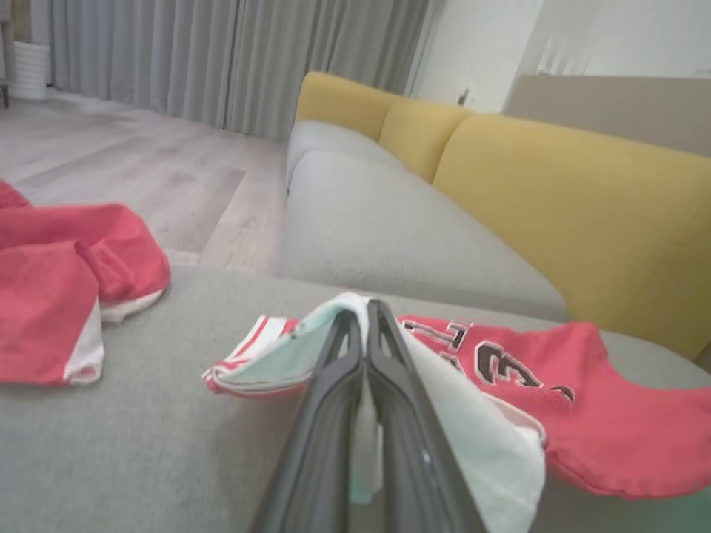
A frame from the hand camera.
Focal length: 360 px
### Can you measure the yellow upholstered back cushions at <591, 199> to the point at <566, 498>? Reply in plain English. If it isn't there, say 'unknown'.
Straight line: 74.7 cm.

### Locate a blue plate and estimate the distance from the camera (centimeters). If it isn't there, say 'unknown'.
unknown

